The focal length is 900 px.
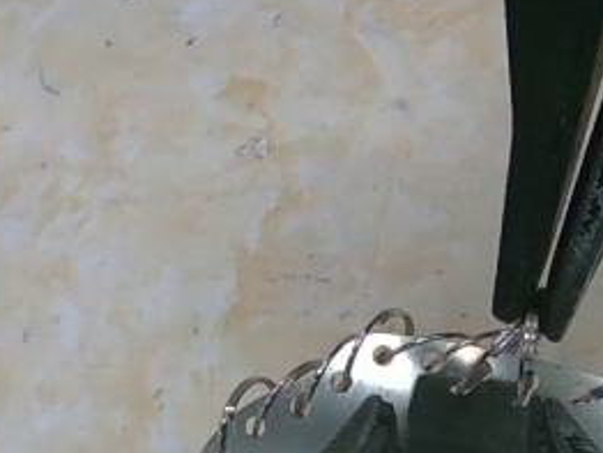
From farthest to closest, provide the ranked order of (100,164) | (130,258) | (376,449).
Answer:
(100,164) > (130,258) > (376,449)

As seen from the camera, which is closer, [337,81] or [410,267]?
[410,267]

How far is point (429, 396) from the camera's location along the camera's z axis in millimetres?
153

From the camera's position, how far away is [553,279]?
5.80 inches

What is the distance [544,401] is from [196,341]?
153mm

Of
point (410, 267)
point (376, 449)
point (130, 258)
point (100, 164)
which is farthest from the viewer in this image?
point (100, 164)

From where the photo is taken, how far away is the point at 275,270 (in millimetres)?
285

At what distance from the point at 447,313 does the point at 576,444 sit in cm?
14.2

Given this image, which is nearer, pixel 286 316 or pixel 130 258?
pixel 286 316

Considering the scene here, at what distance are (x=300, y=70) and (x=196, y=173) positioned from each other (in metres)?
0.052

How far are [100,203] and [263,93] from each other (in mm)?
68

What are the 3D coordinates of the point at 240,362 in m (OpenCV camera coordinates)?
(-0.018, 0.041, 0.272)

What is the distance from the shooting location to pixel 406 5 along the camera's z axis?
0.325m

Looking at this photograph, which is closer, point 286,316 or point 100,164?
point 286,316

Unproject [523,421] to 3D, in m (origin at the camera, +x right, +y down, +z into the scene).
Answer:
(0.038, 0.034, 0.150)

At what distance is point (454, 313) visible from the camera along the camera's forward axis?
25.5cm

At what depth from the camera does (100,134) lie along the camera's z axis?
0.343m

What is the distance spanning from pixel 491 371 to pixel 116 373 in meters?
0.161

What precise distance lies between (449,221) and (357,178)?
1.43 inches

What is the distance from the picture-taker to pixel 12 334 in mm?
308

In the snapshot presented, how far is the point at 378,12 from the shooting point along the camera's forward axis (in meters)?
0.328

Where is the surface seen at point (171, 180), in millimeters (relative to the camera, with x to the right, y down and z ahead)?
(-43, -15, 319)

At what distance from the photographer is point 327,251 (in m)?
0.281
